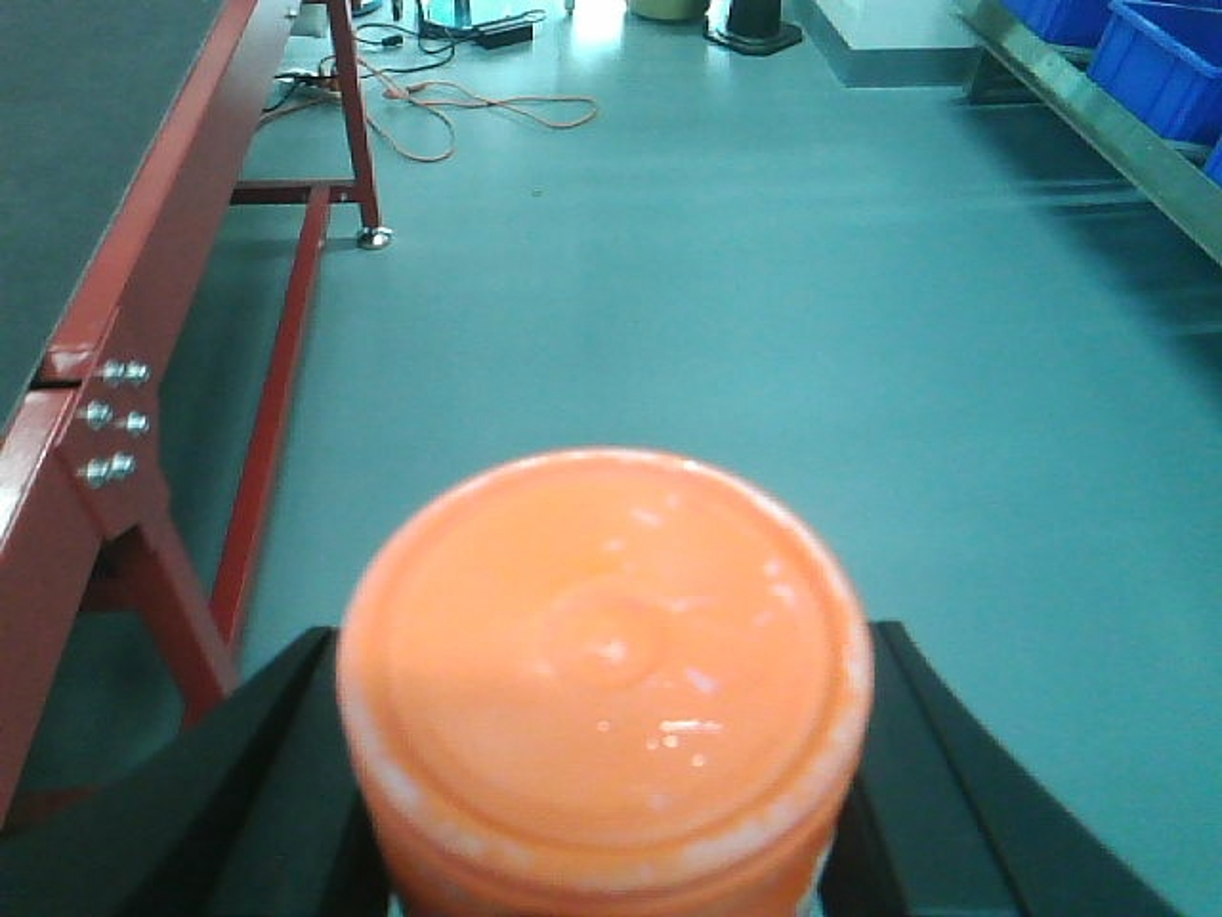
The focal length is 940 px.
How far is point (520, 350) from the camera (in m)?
1.81
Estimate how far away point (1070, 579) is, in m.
1.46
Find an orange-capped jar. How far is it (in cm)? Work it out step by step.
Pixel: (606, 610)
Edge pixels: (337, 682), (871, 682)
Span in pixels = 871 − 337 = 534 px
Physical span ≈ 5.0 cm
Distance = focal length × physical span / span in pixels = 940 × 5.0 / 534 = 8.8 cm
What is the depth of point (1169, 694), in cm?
133.0
